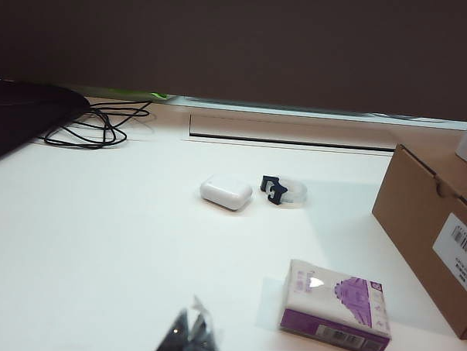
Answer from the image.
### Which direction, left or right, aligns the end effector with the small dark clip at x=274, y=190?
right

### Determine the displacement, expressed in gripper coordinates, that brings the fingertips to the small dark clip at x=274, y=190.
right 6.3 centimeters / down 12.4 centimeters / forward 29.3 centimeters

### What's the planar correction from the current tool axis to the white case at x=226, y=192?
right 0.7 centimeters / down 11.6 centimeters

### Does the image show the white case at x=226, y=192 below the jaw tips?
no

